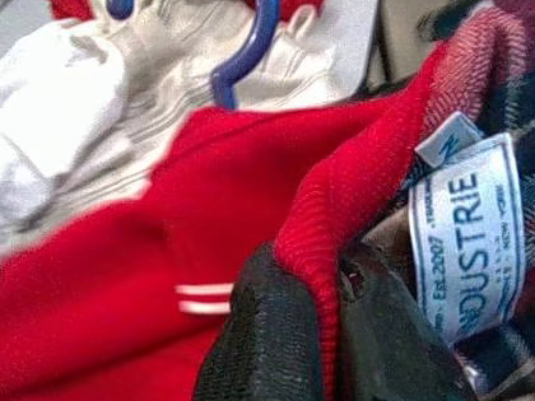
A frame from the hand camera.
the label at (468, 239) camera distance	86 millimeters
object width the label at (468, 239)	18 millimeters
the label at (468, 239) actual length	32 millimeters
